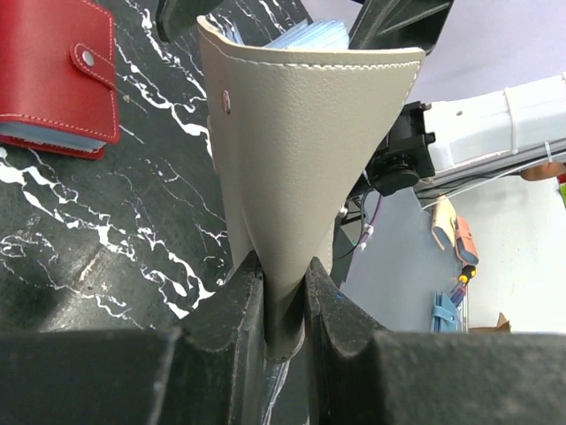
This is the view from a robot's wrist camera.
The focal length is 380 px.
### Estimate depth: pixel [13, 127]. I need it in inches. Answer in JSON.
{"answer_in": 8.8}

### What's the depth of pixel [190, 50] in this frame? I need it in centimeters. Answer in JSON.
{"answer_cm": 38.6}

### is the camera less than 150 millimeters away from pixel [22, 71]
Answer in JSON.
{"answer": false}

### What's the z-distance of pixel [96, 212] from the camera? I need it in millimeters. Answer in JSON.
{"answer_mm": 270}

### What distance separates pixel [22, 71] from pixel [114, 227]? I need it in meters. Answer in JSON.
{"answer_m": 0.111}

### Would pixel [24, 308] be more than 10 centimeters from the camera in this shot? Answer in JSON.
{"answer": true}

